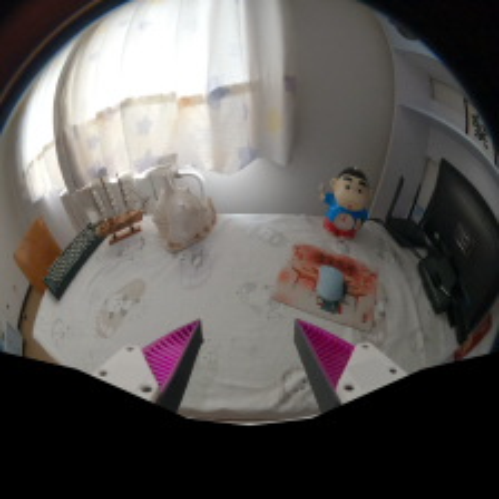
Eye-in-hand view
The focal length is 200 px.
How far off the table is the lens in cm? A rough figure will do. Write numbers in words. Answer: thirty-eight centimetres
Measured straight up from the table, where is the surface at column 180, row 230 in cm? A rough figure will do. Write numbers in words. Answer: six centimetres
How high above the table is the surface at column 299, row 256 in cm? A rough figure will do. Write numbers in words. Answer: zero centimetres
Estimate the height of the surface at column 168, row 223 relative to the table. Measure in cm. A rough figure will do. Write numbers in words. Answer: seven centimetres
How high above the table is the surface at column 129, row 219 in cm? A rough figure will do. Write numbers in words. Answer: six centimetres
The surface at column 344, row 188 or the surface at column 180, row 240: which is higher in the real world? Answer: the surface at column 344, row 188
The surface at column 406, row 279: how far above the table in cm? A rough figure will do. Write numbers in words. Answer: zero centimetres
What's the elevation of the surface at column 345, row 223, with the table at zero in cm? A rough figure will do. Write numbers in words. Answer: six centimetres
